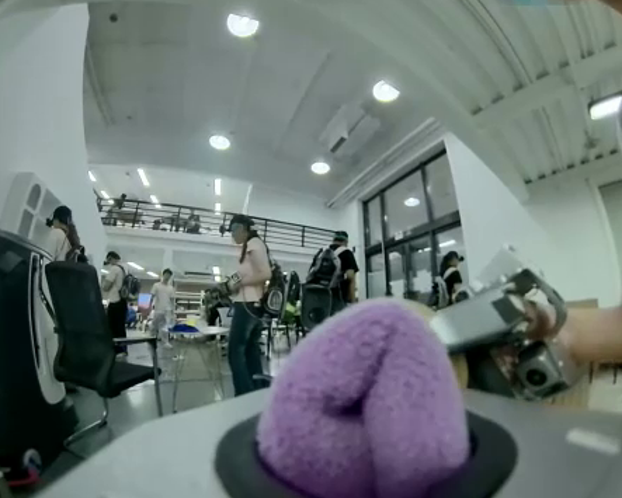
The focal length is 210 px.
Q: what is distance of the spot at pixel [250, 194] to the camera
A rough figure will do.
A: 7.1 meters
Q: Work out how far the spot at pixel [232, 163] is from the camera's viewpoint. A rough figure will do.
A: 6.5 meters
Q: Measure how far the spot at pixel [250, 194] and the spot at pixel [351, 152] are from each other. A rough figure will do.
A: 3.5 meters
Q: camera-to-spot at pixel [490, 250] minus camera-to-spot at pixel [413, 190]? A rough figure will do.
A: -2.4 meters
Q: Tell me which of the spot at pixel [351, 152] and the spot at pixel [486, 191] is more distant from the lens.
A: the spot at pixel [351, 152]
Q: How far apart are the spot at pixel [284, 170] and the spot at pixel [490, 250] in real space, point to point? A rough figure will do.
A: 6.4 meters
